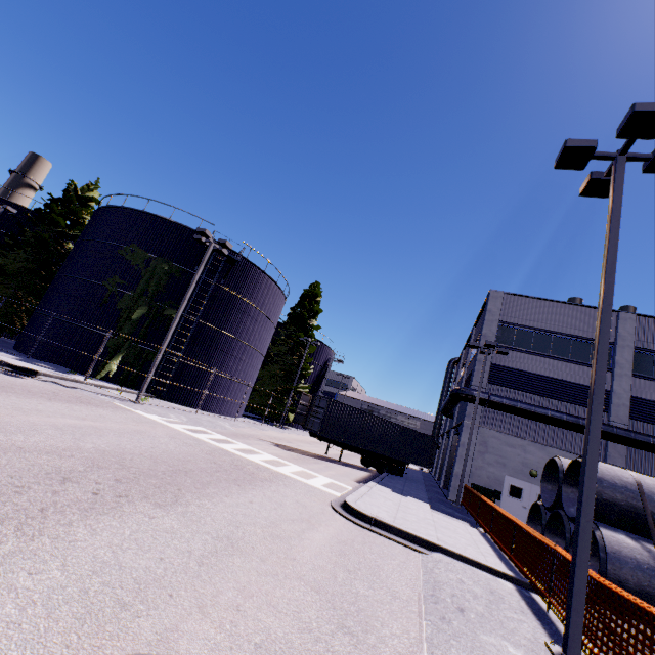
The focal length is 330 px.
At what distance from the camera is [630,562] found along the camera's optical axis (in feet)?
26.9

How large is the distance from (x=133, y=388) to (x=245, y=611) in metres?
21.4

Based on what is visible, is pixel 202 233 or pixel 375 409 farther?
pixel 375 409

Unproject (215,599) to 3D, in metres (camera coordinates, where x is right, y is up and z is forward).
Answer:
(-1.33, -3.22, 3.88)

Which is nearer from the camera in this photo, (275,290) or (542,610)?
(542,610)

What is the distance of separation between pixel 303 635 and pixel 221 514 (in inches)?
129

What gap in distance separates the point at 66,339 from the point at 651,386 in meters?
37.6

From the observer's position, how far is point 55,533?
161 inches

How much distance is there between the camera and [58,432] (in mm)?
8195

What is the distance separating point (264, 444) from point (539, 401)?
58.8ft

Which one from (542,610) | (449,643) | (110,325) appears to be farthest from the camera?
(110,325)

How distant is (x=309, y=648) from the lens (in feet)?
11.8

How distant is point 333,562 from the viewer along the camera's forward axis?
237 inches

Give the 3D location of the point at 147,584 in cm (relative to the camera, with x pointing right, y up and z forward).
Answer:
(-205, -293, 373)

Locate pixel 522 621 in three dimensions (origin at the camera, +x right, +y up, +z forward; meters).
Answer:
(3.52, -5.31, 5.91)

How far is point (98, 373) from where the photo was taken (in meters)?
21.2

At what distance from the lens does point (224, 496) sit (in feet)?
24.9

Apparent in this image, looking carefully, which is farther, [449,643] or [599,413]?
[599,413]

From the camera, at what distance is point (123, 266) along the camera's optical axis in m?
23.0

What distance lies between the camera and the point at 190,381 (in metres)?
23.8

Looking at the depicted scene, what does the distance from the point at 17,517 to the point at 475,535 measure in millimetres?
12695

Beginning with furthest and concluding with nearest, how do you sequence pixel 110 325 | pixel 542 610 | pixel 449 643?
pixel 110 325 → pixel 542 610 → pixel 449 643

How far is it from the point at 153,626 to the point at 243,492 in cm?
538
